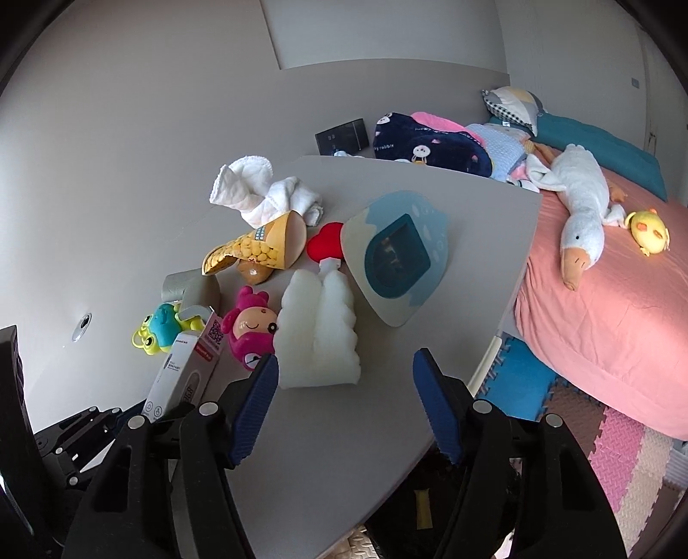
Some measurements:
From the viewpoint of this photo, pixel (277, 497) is 4.4in away.
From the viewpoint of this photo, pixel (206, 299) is 7.9in away.
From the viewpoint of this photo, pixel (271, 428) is 5.7in away.
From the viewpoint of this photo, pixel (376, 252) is 6.5in away.
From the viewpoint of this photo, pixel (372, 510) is 4.0in away.
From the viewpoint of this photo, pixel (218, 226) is 14.5in away.
